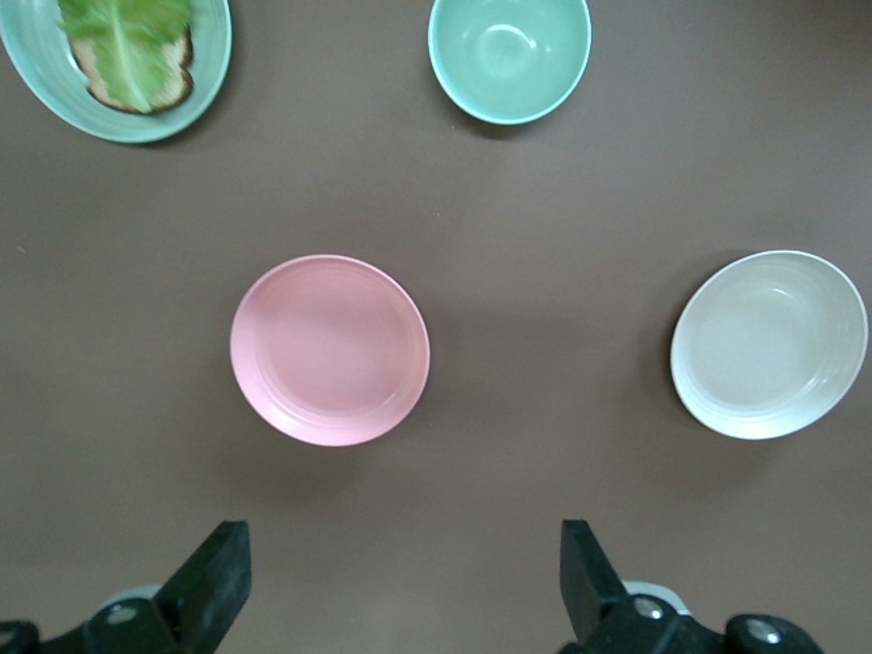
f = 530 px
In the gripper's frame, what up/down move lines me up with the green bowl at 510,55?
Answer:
The gripper should go 11.2in up.
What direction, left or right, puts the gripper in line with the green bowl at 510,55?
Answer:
Confirmed: right.
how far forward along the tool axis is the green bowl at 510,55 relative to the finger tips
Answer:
Close to 13.2in.
